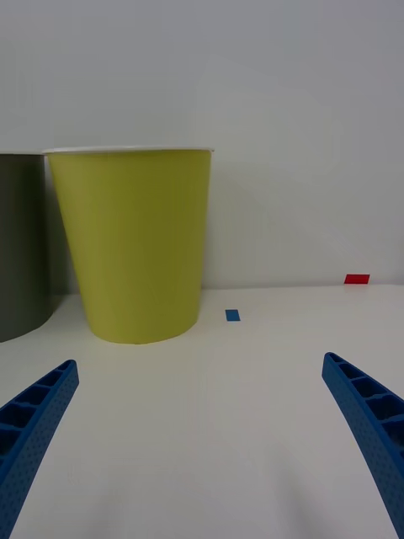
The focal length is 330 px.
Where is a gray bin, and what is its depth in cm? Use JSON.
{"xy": [24, 272], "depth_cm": 41.8}
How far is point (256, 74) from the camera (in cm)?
47.7
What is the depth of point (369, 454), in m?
0.104
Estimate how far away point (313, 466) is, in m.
0.242
